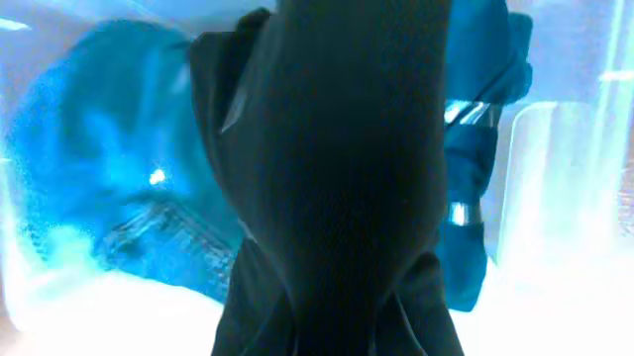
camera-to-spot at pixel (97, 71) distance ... 9.8 in
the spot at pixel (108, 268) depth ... 10.2 in
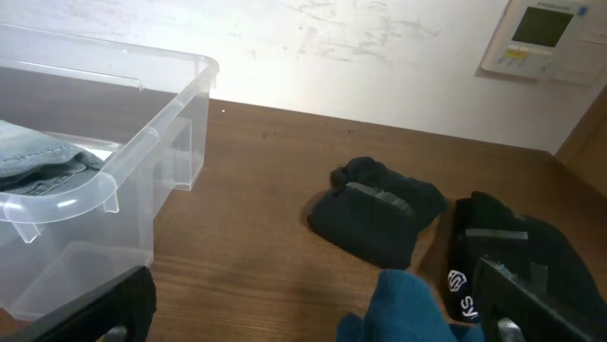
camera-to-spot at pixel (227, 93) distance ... 23.8 in
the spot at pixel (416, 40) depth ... 21.5 in
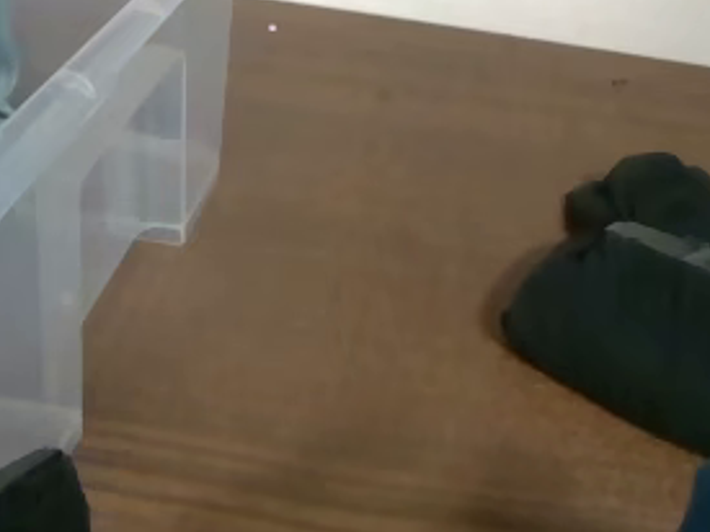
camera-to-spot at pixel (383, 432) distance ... 12.2 in
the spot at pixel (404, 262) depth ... 15.3 in
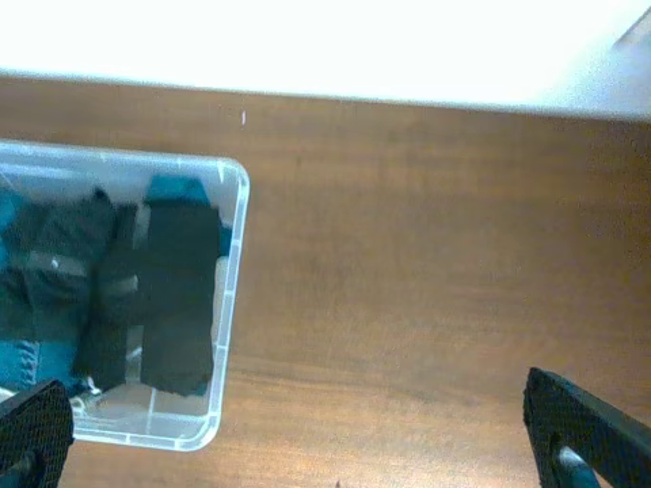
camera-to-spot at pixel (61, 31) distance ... 21.4 in
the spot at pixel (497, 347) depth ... 22.2 in
